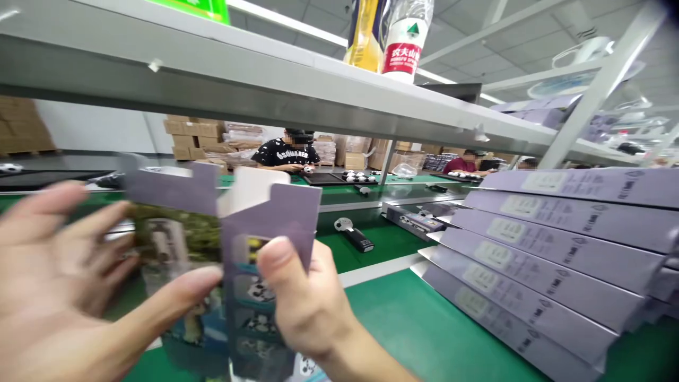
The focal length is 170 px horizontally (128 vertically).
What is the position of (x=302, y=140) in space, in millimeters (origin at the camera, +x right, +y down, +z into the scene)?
(-319, -478, 1243)

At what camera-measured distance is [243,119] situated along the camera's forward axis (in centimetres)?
101.5

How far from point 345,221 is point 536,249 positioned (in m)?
0.436

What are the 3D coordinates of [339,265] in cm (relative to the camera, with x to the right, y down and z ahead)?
(-1.3, 25.7, 41.5)

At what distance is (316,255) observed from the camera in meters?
0.129

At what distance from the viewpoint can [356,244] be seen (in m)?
0.486

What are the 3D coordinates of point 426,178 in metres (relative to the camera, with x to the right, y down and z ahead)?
(0.991, -0.150, 2.010)

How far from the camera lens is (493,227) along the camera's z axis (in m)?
0.327

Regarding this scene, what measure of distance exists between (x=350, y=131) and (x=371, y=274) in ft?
3.668

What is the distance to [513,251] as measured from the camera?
0.290 meters

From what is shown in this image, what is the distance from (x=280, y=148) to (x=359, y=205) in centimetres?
93.7

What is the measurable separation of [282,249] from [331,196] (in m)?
0.988

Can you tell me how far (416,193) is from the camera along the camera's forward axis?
1.643 metres

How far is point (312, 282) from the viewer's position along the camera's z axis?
0.106 meters

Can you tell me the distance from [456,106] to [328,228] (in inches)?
21.69

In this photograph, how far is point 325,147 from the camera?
18.498 ft

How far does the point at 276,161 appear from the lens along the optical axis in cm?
134.3
